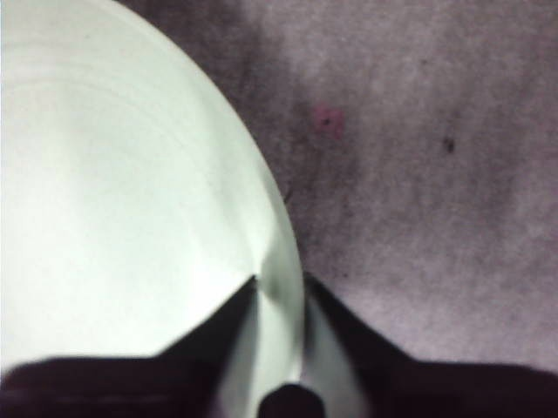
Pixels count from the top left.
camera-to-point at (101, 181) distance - 0.142 meters.
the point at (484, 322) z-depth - 0.131 meters.
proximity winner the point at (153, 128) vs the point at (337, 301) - The point at (337, 301).
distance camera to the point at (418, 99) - 0.120 meters.
